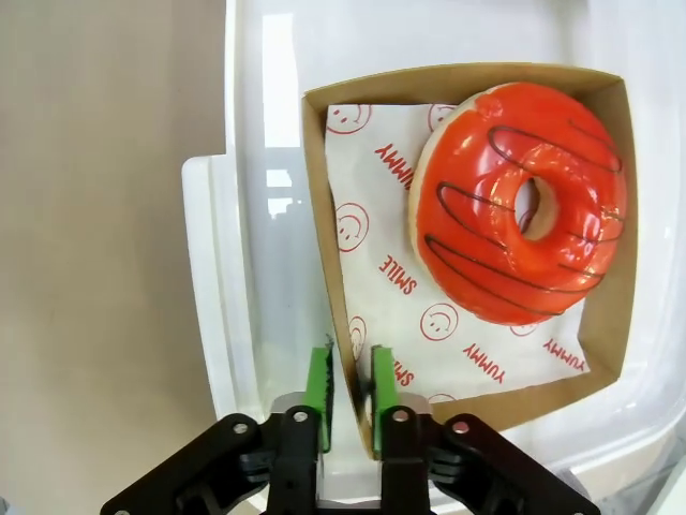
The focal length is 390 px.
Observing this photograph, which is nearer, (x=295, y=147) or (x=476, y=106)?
(x=476, y=106)

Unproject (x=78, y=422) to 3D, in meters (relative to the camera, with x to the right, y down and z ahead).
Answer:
(-0.157, 0.093, 0.179)

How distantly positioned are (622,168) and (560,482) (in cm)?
11.7

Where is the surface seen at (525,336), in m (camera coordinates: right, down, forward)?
(0.091, 0.035, 0.177)

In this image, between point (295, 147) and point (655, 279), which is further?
point (655, 279)

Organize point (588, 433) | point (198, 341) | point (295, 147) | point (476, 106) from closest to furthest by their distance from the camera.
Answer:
point (476, 106) → point (295, 147) → point (198, 341) → point (588, 433)

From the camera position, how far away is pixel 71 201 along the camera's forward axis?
0.147 metres

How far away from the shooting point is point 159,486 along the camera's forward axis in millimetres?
76

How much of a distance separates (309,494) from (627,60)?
9.15 inches

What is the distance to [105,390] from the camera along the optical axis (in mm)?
174

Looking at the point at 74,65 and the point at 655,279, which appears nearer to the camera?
the point at 74,65

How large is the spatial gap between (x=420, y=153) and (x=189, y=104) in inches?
3.80

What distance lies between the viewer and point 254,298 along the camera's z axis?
0.505 feet

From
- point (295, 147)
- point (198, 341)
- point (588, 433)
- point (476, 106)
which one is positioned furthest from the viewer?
point (588, 433)

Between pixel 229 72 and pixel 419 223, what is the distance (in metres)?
0.084

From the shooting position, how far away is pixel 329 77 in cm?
13.9

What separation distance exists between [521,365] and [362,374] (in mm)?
84

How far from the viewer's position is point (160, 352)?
0.170m

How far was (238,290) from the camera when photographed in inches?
5.56

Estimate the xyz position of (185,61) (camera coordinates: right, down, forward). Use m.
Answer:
(-0.065, -0.085, 0.137)

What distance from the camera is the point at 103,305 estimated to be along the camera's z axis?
0.161 m

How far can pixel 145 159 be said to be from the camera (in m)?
0.146

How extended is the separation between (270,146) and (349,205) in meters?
0.038
